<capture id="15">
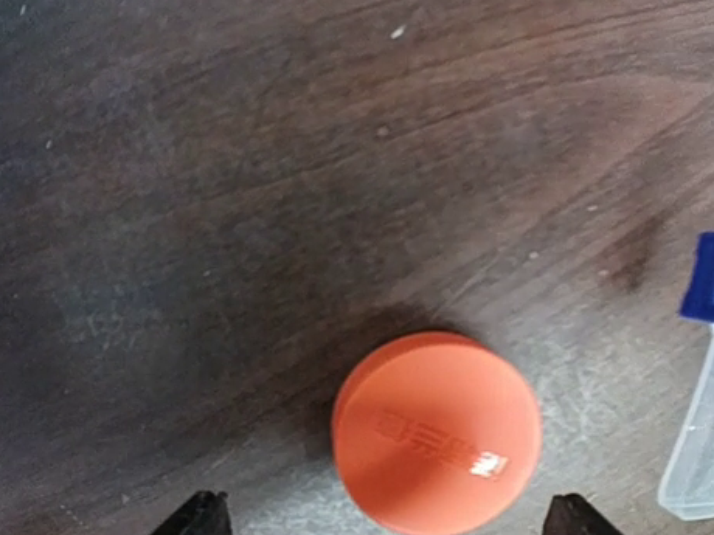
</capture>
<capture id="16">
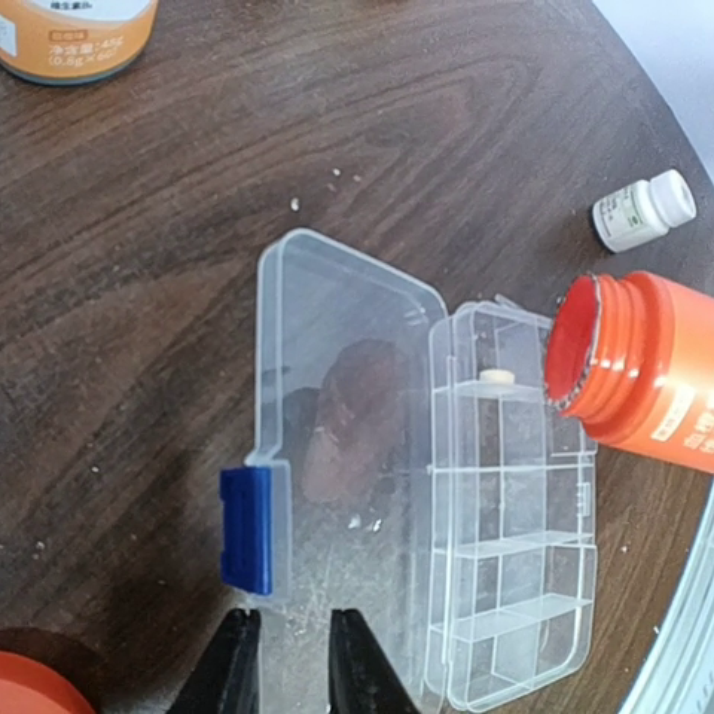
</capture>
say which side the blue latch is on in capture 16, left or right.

left

